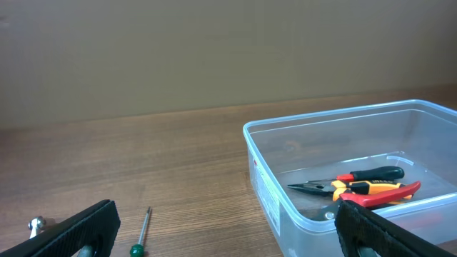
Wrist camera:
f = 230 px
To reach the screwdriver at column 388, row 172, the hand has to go right.
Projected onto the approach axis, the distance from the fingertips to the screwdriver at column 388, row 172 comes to 20.7 cm.
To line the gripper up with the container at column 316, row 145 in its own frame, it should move 14.1 cm to the right and 11.6 cm down.
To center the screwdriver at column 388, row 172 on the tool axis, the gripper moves 23.5 cm to the right and 13.5 cm down.
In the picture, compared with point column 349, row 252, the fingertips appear higher.
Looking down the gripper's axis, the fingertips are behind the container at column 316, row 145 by 25.2 cm.
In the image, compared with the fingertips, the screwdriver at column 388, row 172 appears higher.
